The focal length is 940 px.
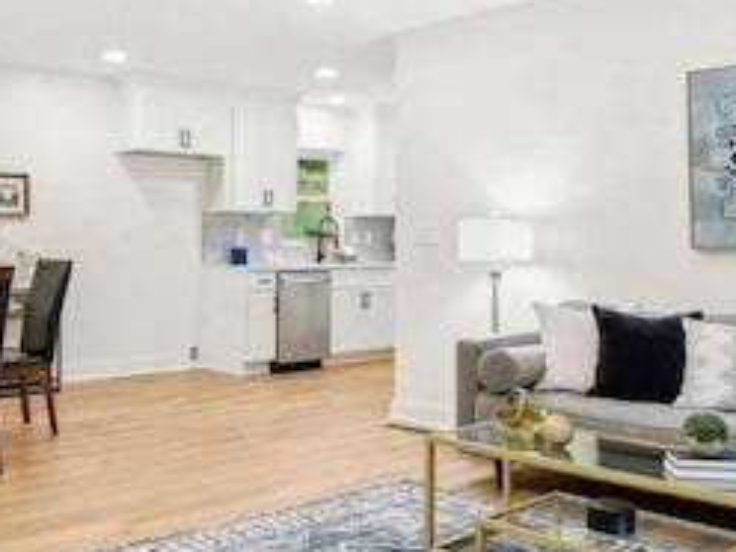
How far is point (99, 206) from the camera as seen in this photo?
7.19m

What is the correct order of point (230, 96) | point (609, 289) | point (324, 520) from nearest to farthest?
point (324, 520) → point (609, 289) → point (230, 96)

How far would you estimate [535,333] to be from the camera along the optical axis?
4965 mm

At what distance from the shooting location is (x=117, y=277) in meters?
7.29

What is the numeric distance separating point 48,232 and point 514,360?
3.96 meters

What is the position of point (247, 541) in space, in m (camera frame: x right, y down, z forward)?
(-0.45, 0.97, 3.43)

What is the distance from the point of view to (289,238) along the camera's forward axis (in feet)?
29.9

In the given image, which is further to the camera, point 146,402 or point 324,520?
point 146,402

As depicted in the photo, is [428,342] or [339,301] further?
[339,301]

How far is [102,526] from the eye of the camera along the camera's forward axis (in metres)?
3.53

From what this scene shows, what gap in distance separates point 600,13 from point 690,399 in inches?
79.3

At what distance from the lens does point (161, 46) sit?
6.14 metres

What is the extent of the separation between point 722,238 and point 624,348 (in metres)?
0.73

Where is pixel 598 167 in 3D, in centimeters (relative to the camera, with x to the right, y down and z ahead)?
(113, -56, 504)

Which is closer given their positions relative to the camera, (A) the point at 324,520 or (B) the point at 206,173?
(A) the point at 324,520

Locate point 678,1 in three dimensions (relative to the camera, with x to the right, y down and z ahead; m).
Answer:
(1.44, -1.31, 4.75)

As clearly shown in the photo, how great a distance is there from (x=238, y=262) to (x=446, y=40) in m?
3.18

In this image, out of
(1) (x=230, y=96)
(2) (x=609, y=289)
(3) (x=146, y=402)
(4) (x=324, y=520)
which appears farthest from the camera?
(1) (x=230, y=96)

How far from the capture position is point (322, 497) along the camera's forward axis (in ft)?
13.4

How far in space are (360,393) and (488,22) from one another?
2801mm

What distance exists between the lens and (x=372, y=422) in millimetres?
5762

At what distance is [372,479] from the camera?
4429mm

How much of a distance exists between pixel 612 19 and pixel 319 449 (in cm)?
266
